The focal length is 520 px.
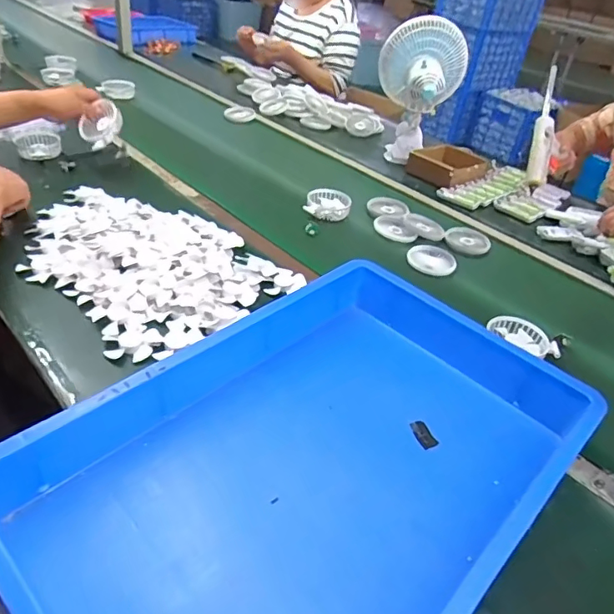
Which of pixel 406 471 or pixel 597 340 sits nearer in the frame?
pixel 406 471

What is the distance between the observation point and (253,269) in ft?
2.66

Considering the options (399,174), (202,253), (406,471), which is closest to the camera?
(406,471)

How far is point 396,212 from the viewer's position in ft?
3.45

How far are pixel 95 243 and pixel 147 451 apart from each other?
1.238 feet

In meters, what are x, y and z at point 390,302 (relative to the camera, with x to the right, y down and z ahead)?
(0.119, -0.006, 0.733)

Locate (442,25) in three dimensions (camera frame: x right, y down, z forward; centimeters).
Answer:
(28.8, -59.7, 109.3)

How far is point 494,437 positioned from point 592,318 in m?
0.40

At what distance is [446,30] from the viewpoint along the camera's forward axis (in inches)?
43.34

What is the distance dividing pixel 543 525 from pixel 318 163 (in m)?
0.88

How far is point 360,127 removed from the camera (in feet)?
4.54

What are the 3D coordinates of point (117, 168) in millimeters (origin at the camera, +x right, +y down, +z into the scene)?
(-387, -281, 1053)

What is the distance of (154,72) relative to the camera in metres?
1.59

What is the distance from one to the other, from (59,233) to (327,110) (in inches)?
33.58

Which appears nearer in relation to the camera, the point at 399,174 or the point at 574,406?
the point at 574,406

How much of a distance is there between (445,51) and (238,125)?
0.54 meters

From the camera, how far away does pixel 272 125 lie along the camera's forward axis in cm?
135.0

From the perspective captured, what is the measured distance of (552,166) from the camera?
3.830ft

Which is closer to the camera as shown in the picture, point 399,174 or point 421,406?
point 421,406

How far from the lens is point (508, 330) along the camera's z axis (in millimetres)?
778

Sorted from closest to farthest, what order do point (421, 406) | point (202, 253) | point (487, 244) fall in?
point (421, 406)
point (202, 253)
point (487, 244)

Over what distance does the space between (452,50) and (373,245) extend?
53.9cm

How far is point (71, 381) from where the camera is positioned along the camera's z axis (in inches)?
25.13
